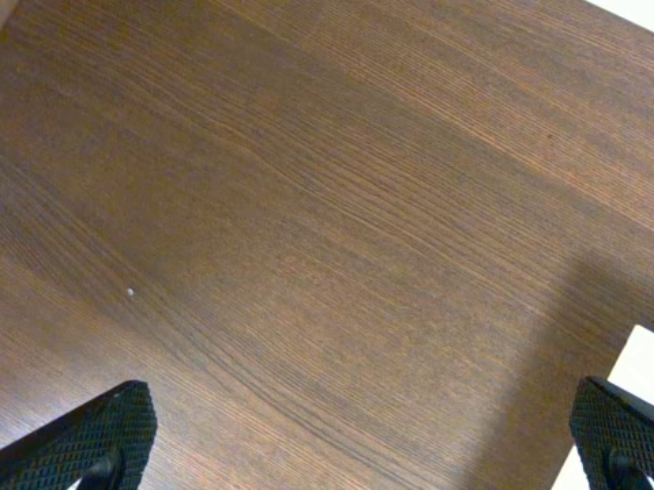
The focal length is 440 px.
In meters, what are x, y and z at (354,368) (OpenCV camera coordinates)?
(0.023, 0.096, 0.345)

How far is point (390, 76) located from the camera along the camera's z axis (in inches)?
14.48

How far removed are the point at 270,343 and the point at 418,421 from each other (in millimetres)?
130

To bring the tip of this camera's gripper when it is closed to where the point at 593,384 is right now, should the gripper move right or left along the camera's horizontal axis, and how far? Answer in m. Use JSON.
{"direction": "right", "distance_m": 0.046}

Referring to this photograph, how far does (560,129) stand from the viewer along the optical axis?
341 mm

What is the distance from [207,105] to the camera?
39.0 centimetres

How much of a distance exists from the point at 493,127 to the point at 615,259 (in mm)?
141

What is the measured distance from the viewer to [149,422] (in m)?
0.10

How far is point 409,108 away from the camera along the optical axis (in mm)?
362

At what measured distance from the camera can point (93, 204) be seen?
0.40m

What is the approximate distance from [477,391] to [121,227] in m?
0.32

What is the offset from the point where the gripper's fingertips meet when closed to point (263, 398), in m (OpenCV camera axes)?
(-0.057, 0.087, 0.258)

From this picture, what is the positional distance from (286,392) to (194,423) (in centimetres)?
7.8

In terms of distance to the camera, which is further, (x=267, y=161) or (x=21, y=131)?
(x=21, y=131)

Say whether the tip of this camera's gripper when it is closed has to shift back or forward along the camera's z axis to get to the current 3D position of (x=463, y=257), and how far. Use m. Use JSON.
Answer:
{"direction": "forward", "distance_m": 0.247}

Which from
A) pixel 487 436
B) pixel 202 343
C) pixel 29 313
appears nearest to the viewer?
pixel 487 436

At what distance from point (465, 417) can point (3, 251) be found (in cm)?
40.8

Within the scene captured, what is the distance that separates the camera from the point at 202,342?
0.37m

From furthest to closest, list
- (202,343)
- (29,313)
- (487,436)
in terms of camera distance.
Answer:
1. (29,313)
2. (202,343)
3. (487,436)

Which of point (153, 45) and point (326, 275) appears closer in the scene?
point (326, 275)

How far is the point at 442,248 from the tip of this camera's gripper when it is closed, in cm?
26.6

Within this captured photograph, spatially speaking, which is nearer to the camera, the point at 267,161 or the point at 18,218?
the point at 267,161

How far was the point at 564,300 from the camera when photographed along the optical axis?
0.33 meters

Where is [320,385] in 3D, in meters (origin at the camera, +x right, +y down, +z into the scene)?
(-0.004, 0.110, 0.347)

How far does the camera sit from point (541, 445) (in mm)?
317

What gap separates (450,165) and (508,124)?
5.9cm

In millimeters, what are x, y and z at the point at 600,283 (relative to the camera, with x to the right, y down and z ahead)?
(212, 30, 323)
